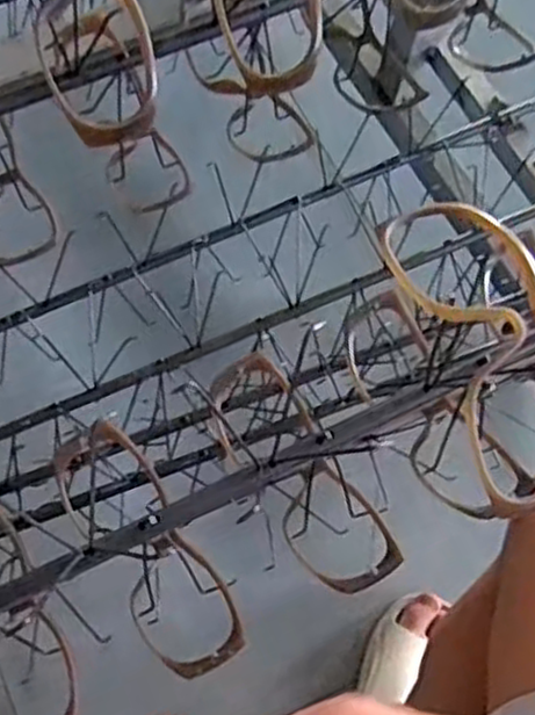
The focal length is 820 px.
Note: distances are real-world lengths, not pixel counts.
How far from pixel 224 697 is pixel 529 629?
411 millimetres

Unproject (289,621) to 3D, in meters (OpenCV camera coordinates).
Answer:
(0.021, 0.257, 0.783)

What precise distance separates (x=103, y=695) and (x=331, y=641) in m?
0.223

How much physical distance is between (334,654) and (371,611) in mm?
55

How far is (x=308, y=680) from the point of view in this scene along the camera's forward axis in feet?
2.528

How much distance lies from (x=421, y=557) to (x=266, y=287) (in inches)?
11.99

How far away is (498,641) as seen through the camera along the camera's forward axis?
0.459 m

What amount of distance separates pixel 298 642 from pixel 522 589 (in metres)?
0.374

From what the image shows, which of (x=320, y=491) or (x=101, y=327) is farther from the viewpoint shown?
(x=320, y=491)

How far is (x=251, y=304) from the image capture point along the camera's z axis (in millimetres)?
689

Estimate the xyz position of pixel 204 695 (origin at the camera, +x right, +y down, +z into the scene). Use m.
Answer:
(-0.060, 0.326, 0.765)

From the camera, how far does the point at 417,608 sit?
76.8cm

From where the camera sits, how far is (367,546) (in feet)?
2.646

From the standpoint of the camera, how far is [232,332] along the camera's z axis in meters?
0.689

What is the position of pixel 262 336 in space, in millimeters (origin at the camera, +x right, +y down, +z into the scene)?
(-4, -18, 692)

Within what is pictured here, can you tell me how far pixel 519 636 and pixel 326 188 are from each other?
1.305 feet

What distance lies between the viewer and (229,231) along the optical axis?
2.292ft

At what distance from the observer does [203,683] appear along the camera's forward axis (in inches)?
30.15

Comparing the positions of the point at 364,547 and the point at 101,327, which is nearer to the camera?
the point at 101,327

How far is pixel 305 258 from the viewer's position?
2.275 ft
